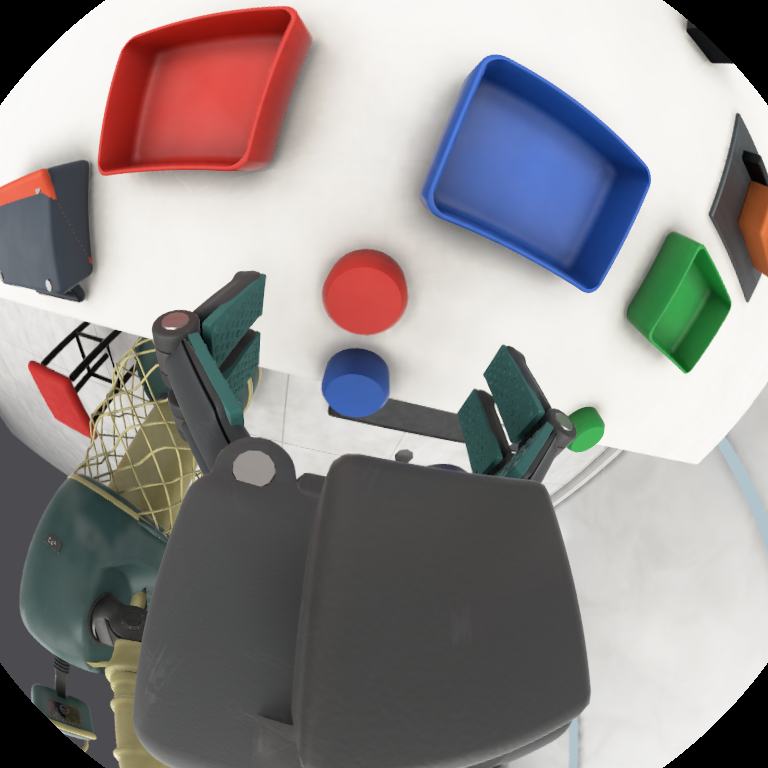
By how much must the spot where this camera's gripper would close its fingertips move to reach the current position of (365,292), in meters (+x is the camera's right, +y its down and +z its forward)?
(-0.006, -0.033, 0.009)

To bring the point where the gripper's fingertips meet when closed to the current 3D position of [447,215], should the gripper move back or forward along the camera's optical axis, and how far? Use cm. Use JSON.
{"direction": "back", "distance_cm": 2.7}

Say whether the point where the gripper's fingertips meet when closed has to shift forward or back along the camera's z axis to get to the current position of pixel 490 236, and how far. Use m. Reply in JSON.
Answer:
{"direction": "back", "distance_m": 0.022}

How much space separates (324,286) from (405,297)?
0.044m

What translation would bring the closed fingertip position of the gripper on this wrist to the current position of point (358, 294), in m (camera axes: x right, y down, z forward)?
(-0.009, -0.032, 0.010)

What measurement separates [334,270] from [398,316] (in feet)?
0.141

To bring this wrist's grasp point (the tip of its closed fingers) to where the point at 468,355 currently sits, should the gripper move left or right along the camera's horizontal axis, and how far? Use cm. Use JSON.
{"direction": "right", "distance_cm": 6.5}

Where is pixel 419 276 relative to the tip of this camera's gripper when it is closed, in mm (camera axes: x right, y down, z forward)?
(25, -49, 27)

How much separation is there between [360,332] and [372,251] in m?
0.047

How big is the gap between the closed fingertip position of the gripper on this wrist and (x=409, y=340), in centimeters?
6.2

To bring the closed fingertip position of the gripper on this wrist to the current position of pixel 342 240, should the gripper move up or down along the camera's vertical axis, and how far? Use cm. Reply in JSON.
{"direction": "up", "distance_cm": 6.6}

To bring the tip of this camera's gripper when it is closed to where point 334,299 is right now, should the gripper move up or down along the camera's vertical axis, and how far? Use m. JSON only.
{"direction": "up", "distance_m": 0.030}

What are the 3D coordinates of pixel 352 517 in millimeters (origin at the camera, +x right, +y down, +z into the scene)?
(-3, 12, 24)

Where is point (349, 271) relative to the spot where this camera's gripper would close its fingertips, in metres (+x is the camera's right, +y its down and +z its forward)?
(-0.013, -0.042, 0.001)

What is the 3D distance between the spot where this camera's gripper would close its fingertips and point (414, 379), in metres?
0.084

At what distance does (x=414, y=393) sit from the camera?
8.78 inches

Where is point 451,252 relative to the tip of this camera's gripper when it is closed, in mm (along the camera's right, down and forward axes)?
(43, -61, 16)

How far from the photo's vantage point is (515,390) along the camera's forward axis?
11.3cm

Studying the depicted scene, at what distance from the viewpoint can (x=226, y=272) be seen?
156mm

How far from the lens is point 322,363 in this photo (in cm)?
20.4
